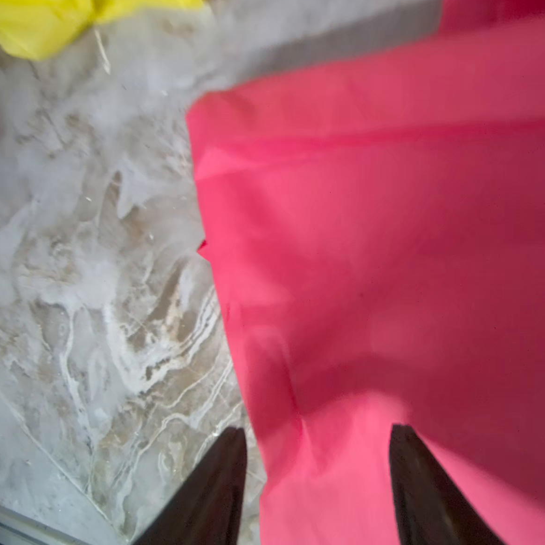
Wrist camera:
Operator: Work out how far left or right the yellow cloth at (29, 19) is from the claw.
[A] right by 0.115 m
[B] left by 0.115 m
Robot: B
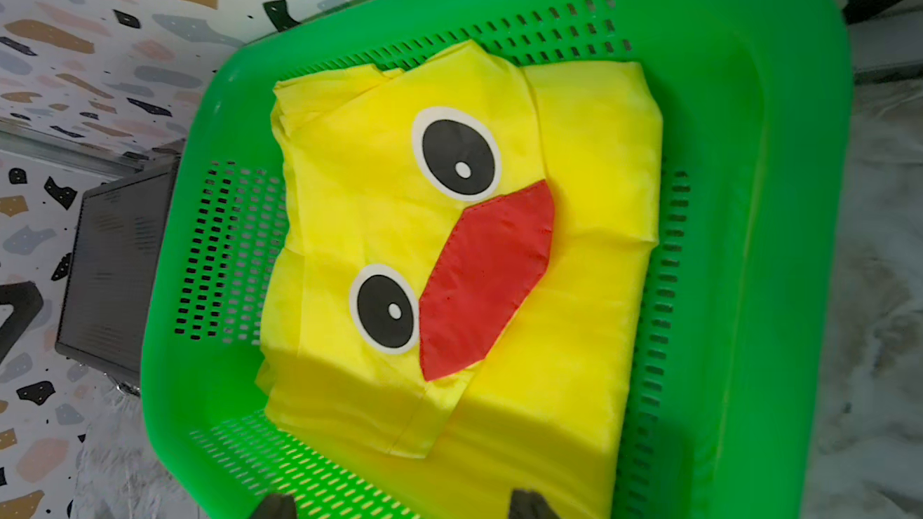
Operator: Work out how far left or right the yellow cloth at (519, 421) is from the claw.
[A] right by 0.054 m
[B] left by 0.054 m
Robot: A
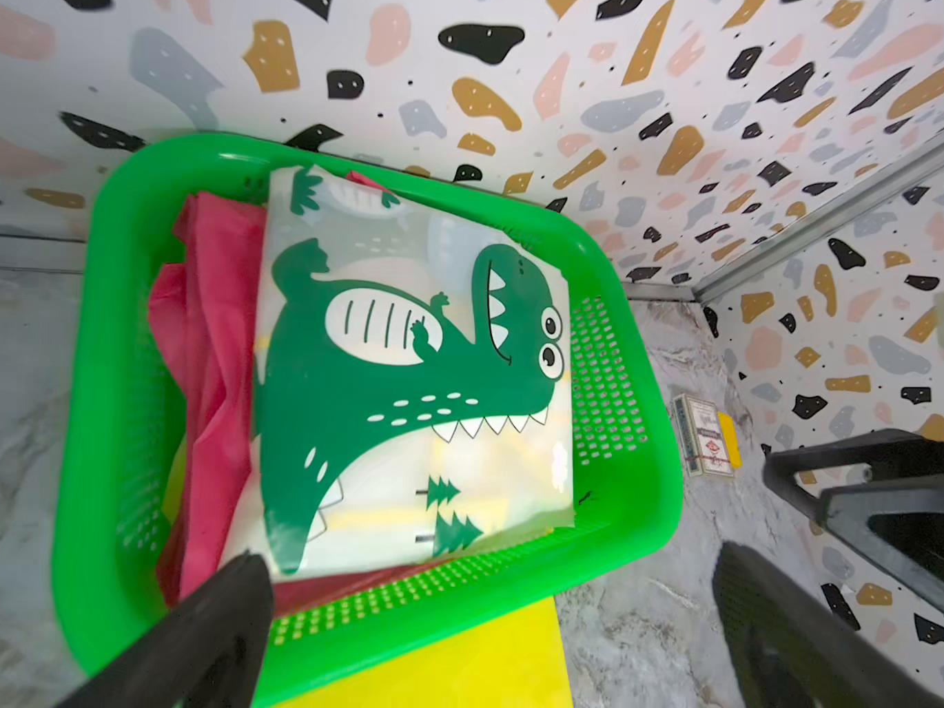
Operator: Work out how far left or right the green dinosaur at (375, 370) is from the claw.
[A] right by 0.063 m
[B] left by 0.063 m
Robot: B
